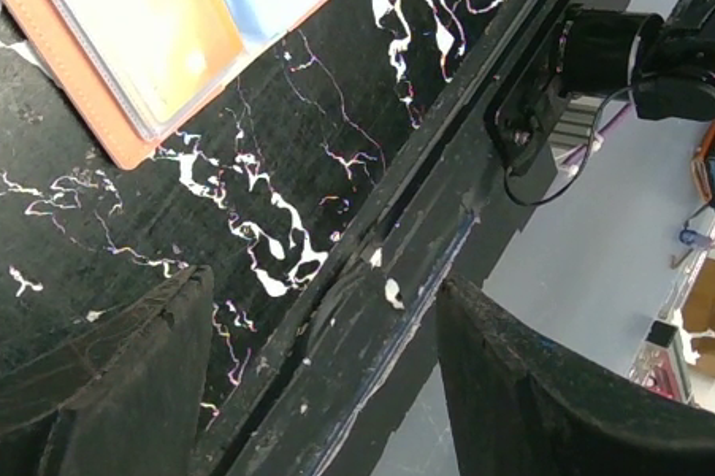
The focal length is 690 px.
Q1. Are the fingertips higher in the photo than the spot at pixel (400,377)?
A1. Yes.

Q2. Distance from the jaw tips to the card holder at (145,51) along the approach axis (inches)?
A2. 5.0 in.

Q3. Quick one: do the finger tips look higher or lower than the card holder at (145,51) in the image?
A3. Lower.

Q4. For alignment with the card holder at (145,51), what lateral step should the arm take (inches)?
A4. Left 2.7 in.

